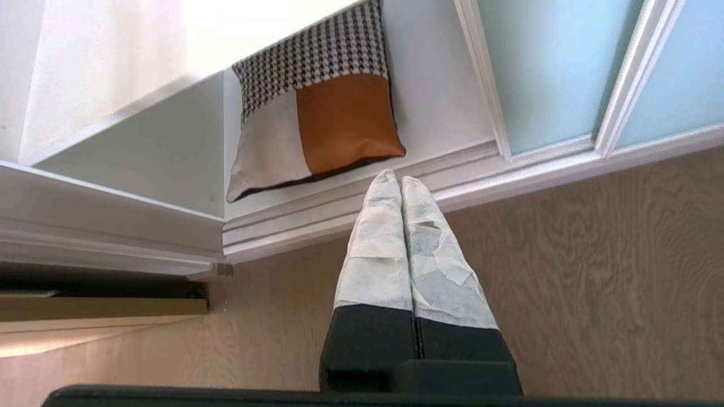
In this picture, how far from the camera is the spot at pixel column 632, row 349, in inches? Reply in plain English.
In camera coordinates, the spot at pixel column 632, row 349 has a depth of 25.4 inches.
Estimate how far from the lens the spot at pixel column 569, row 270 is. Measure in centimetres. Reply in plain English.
The camera is separated from the spot at pixel column 569, row 270 by 71.0 centimetres.
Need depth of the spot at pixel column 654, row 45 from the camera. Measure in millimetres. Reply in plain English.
The z-distance from the camera to the spot at pixel column 654, row 45 is 377 millimetres.
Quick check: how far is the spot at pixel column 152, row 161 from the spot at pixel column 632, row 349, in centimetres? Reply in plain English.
As the crow flies, the spot at pixel column 152, row 161 to the spot at pixel column 632, row 349 is 106.3 centimetres.
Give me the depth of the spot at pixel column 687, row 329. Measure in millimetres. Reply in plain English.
From the lens, the spot at pixel column 687, row 329 is about 622 millimetres away.
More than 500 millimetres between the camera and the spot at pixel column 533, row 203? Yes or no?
yes
